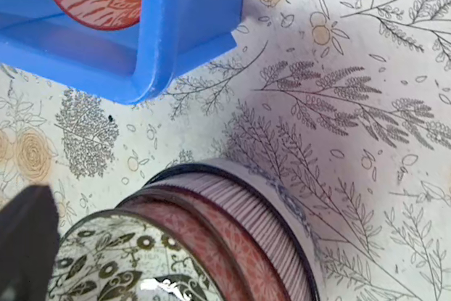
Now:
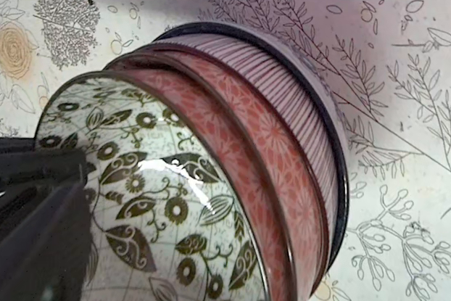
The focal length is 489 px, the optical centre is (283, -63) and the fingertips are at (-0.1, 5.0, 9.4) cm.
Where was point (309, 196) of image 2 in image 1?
out of view
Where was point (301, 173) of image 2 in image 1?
out of view
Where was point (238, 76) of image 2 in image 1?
[238, 224]
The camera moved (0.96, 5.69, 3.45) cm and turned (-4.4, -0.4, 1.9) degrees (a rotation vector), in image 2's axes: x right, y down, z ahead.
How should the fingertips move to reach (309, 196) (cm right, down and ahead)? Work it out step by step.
Match in image 1: out of view, so can't triangulate
Depth ≈ 17.0 cm
Right of the camera ≈ 0.9 cm
Down from the camera ≈ 8.4 cm
From the fingertips = (right, down, depth) - fingertips = (0.9, 8.4, 17.0) - (-0.1, 5.0, 9.4) = (1.0, 3.4, 7.6) cm
Would the fingertips close on that exact spot? no
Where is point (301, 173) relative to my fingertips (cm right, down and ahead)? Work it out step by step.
Match in image 1: out of view, so can't triangulate
Depth ≈ 16.9 cm
Right of the camera ≈ 0.6 cm
Down from the camera ≈ 7.7 cm
From the fingertips = (right, down, depth) - fingertips = (0.6, 7.7, 16.9) - (-0.1, 5.0, 9.4) = (0.7, 2.7, 7.5) cm
Would the fingertips close on that exact spot? no
